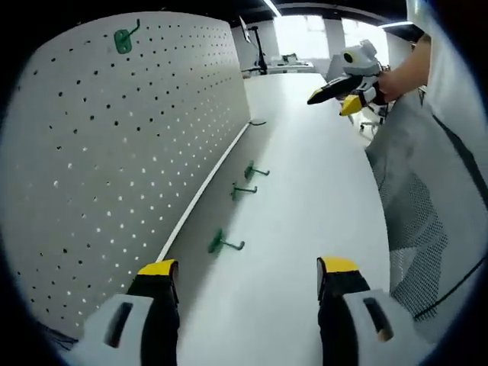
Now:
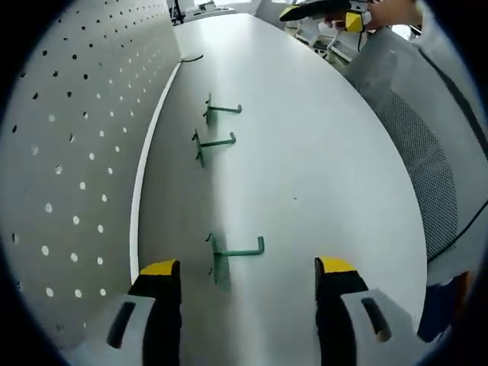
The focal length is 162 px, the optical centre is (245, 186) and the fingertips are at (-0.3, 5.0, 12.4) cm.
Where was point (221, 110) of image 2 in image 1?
[257, 172]
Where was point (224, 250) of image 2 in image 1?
[222, 240]
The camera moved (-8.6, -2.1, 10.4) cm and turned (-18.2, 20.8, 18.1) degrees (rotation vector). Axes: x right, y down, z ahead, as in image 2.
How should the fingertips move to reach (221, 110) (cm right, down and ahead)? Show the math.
Match in image 1: (257, 172)
Lens distortion: too large to triangulate
Depth by eye ≈ 19.2 cm
Right of the camera ≈ -3.2 cm
Down from the camera ≈ -9.8 cm
From the fingertips = (right, down, depth) - fingertips = (-3.2, -9.8, 19.2) - (-0.3, 5.0, 12.4) = (-2.9, -14.8, 6.8) cm
Between the fingers? no
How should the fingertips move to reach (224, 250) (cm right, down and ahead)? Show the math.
Match in image 1: (222, 240)
Lens distortion: small
Corrected for the turn = (222, 240) rotated by (18.2, -20.8, -18.1) degrees = (172, 204)
Shift in x = 172 - 224 = -52 px
Pixels from centre = 172 - 245 = -73 px
Depth = (focal length · move right - pixels from centre · move ahead) / shift = (162 · (-8.6) - (-73) · 10.4) / (-52) = (-1393.2 - (-759.2)) / (-52) = -634 / (-52) = 12.2 cm
Right of the camera ≈ -1.7 cm
Down from the camera ≈ 5.1 cm
From the fingertips = (right, down, depth) - fingertips = (-1.7, 5.1, 12.2) - (-0.3, 5.0, 12.4) = (-1.4, 0.1, -0.2) cm
Between the fingers? yes
